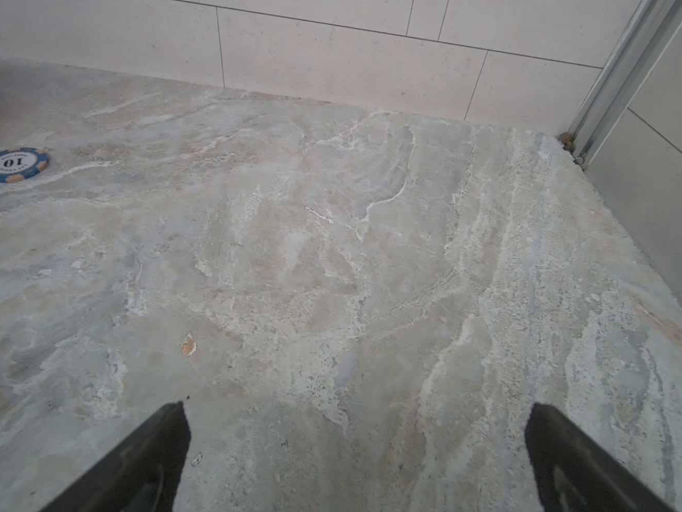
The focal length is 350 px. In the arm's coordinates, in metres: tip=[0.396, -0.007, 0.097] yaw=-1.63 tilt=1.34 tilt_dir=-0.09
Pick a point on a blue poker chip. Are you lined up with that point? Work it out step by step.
Blue poker chip: at (10, 166)
Going straight down, the gripper lands: below the picture
Error right in the picture ≈ -0.251 m
Error up in the picture ≈ 0.195 m
Picture right, in the arm's axes = (cos(yaw), sin(yaw)) = (cos(-1.63), sin(-1.63)) = (-0.059, -0.998)
Picture up, in the arm's axes = (-sin(yaw), cos(yaw)) = (0.998, -0.059)
Move = error right * picture right + error up * picture up = -0.251 * (-0.059, -0.998) + 0.195 * (0.998, -0.059) = (0.209, 0.239) m
Goal = tip + move = (0.396, -0.007) + (0.209, 0.239) = (0.605, 0.232) m
Distance to move = sqrt(0.209^2 + 0.239^2) = 0.317 m
Lined up (within 0.02 m)? 0.317 >= 0.02, so no
